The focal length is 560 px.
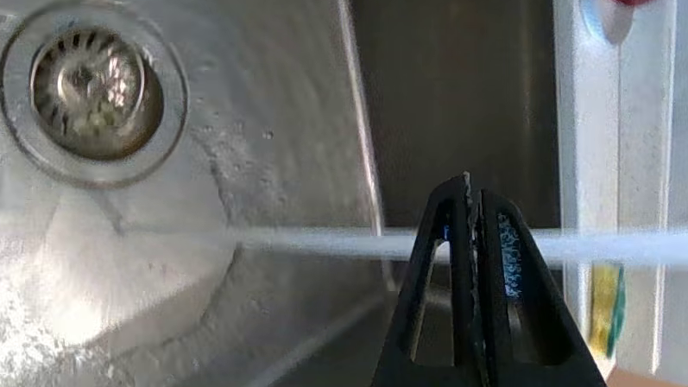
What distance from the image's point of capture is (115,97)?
40.1 centimetres

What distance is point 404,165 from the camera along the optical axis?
57.3 cm

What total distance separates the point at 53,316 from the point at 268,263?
175 mm

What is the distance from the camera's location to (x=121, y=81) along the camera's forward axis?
40.3 centimetres

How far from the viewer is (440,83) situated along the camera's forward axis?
521 millimetres

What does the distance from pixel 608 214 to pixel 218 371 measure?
38.7cm

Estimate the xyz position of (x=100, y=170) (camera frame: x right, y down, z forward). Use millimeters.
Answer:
(-161, -14, 399)

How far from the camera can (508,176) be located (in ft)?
1.647

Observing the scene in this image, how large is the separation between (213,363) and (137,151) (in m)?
0.185

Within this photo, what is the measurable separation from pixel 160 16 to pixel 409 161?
26.2cm

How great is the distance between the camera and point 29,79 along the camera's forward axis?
363 millimetres

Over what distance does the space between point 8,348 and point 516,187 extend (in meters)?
0.400

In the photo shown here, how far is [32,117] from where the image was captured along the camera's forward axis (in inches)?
14.41

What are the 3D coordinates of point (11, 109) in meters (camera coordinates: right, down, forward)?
(-0.193, -0.049, 0.357)

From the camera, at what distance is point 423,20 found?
51.4 centimetres

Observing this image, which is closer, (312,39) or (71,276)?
(71,276)

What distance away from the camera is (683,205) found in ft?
1.702

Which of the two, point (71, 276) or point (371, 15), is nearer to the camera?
point (71, 276)

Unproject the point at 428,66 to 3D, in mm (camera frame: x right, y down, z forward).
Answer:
(80, -118, 524)

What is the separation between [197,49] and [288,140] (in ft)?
0.371
